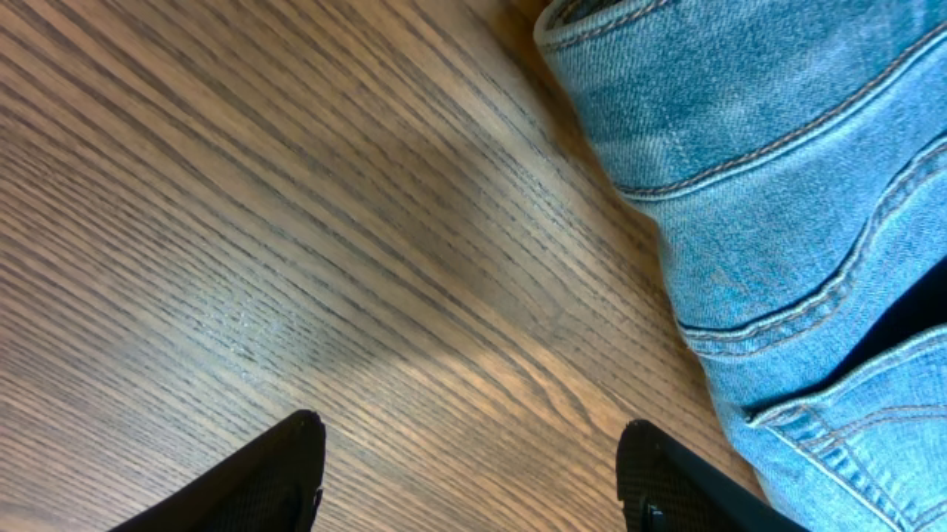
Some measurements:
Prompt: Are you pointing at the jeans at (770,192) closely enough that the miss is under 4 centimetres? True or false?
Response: false

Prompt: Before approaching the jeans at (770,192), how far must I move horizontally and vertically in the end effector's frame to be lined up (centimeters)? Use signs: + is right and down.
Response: [6.0, -4.3]

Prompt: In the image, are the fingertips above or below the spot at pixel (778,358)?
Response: below

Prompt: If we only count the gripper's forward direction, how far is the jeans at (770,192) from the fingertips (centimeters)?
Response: 2.2

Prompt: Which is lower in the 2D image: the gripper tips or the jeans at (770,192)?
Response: the gripper tips

